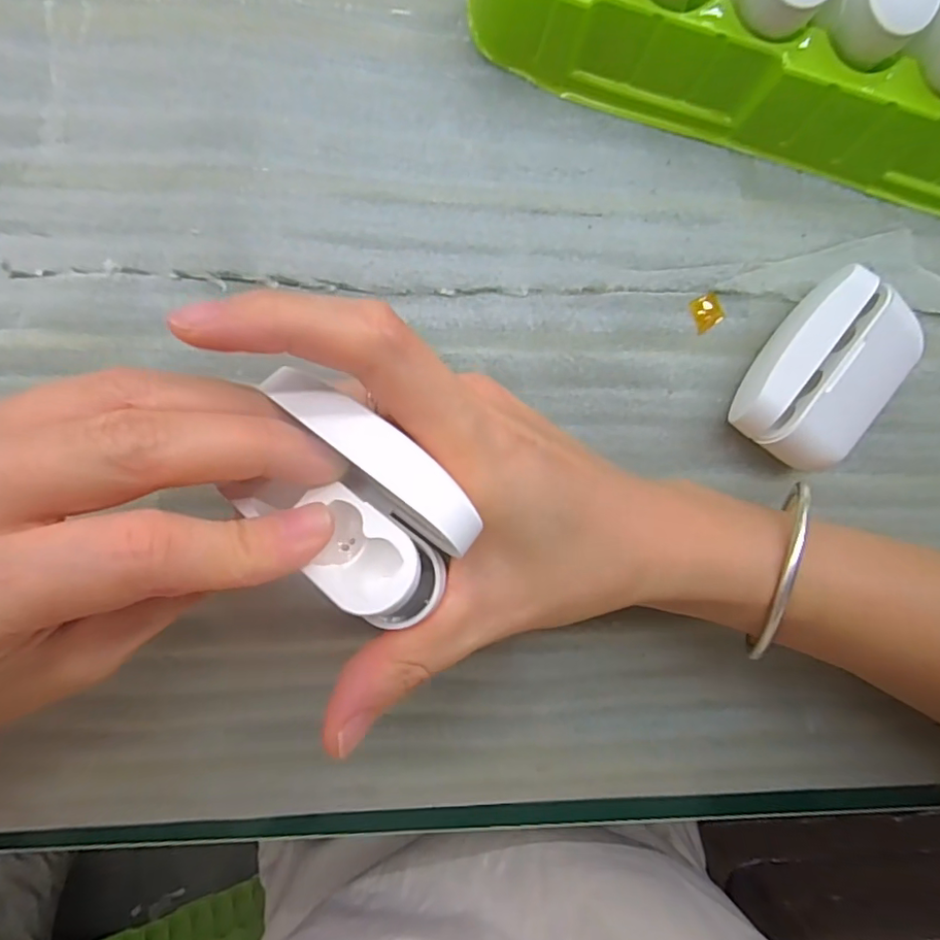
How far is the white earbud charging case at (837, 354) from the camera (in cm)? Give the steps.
Endpoints: (891, 286), (767, 452)
Actual size ≈ 7.2 cm
Apparent size = sqrt((891 - 767)^2 + (452 - 286)^2) = 207 px
Focal length ≈ 580 px
Distance = focal length * actual size / apparent size = 580 * 7.2 / 207 = 20.2 cm
